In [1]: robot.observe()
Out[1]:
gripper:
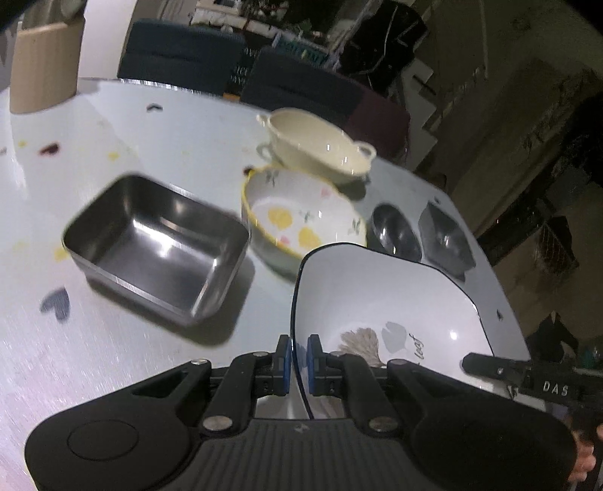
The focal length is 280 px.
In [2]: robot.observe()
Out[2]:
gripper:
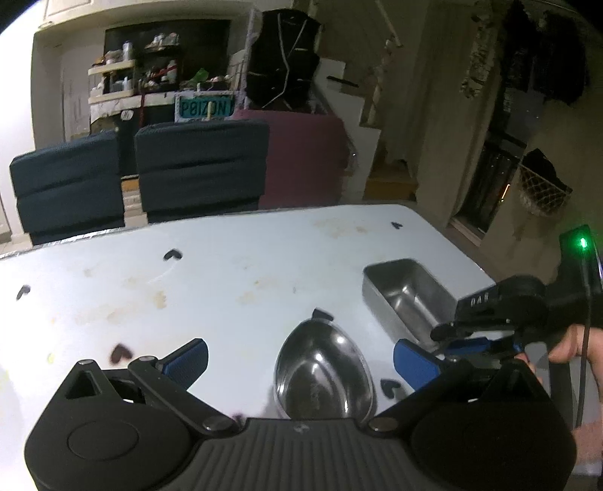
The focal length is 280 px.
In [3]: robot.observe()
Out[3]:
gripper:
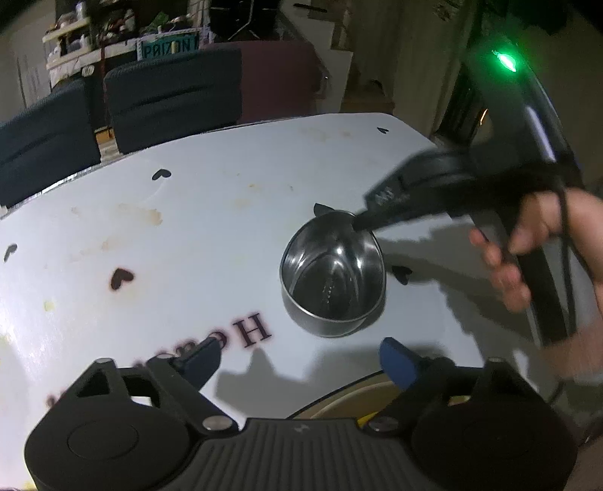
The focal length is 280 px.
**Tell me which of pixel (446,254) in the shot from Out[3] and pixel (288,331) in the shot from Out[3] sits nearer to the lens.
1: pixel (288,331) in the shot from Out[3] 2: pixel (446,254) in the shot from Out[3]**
1

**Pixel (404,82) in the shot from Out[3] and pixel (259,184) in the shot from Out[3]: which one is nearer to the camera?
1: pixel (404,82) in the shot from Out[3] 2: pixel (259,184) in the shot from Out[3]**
2

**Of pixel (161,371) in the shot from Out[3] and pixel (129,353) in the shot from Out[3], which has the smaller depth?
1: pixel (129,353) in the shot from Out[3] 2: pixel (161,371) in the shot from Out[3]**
2

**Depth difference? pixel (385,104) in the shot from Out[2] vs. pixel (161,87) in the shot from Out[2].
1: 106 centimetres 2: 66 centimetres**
2

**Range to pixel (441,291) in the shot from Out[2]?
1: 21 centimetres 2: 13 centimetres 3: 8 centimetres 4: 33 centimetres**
4

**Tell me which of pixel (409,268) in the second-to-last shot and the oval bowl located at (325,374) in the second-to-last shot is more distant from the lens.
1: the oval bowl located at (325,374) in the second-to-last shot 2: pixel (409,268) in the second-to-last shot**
2

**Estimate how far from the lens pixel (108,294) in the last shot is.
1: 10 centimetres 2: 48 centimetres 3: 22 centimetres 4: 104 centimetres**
3

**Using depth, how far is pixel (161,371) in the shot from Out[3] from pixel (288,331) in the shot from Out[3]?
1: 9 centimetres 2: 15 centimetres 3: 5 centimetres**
2

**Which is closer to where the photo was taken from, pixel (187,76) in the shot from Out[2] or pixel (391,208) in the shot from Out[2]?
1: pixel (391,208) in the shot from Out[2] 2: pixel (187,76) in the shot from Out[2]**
1

